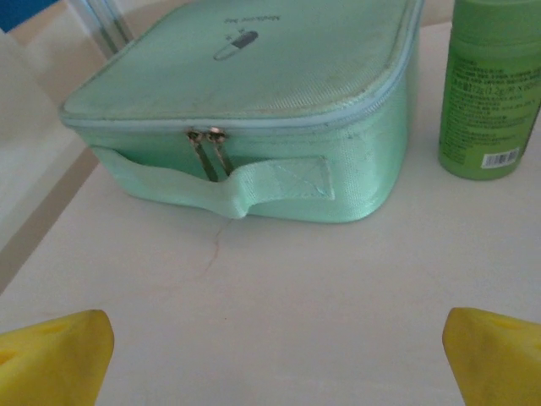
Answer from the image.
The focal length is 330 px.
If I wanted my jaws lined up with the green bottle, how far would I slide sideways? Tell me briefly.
About 4.3 inches to the right.
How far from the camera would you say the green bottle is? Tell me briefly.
6.5 inches from the camera.
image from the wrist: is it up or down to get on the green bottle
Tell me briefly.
The gripper should go up.
